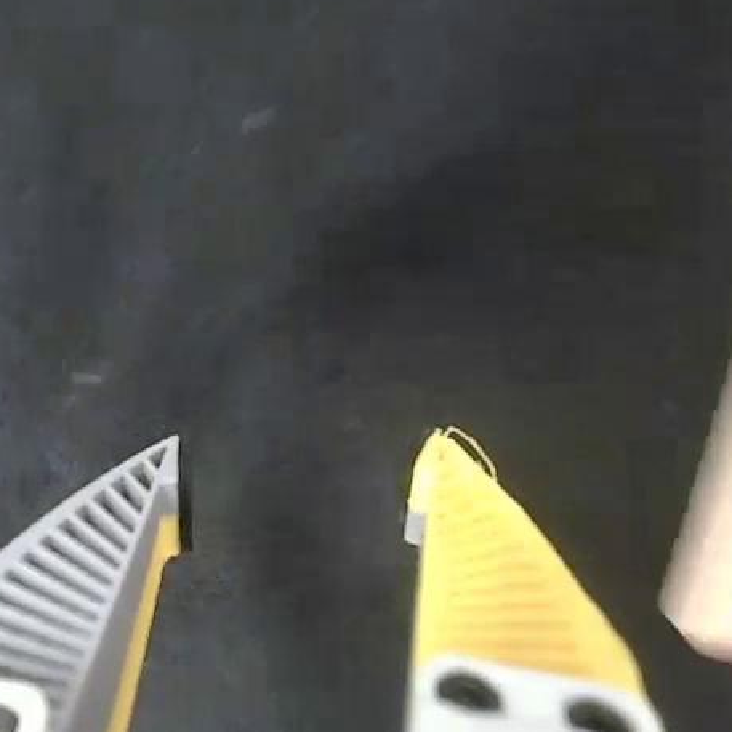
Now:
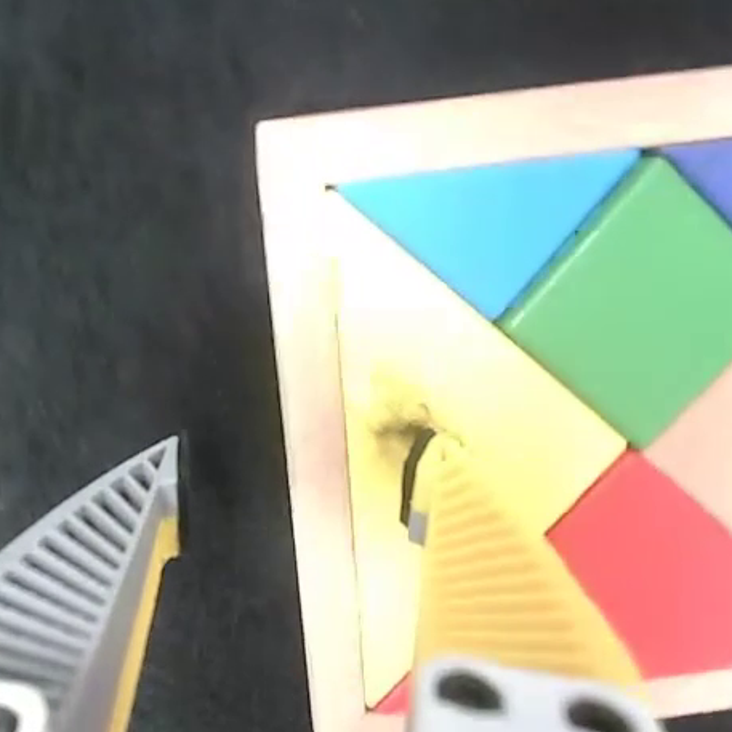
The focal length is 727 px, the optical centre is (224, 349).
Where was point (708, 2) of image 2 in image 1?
out of view
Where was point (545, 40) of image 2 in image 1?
out of view
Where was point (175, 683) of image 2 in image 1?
hidden
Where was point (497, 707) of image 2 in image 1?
on the gripper
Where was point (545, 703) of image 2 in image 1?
on the gripper
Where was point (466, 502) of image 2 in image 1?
on the gripper
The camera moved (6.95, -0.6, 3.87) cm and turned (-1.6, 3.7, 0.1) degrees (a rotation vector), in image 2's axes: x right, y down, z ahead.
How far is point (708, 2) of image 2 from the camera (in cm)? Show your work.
Same point in image 1: out of view, so can't triangulate
Depth ~ 11.4 cm
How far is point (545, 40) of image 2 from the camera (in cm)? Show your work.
Same point in image 1: out of view, so can't triangulate
Depth ~ 11.5 cm
